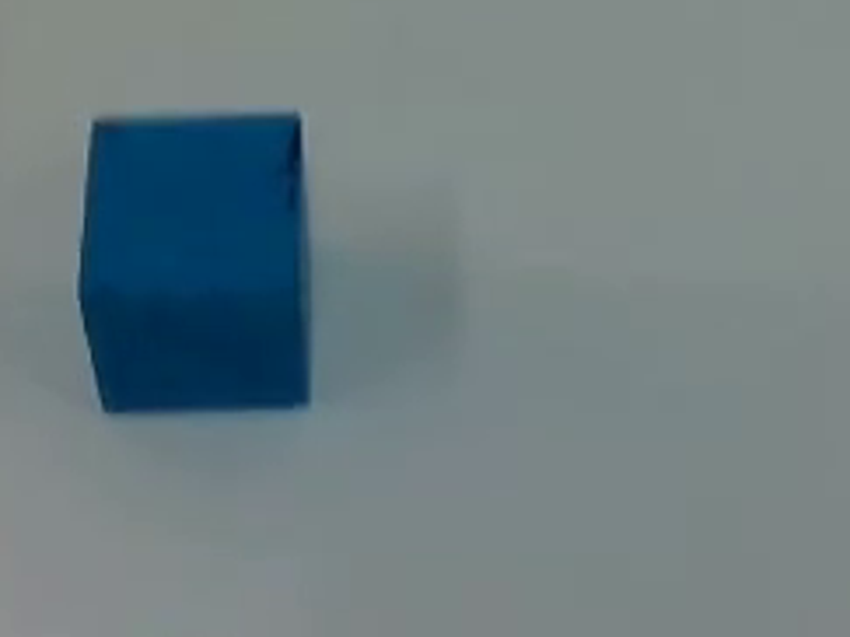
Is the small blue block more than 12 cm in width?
no
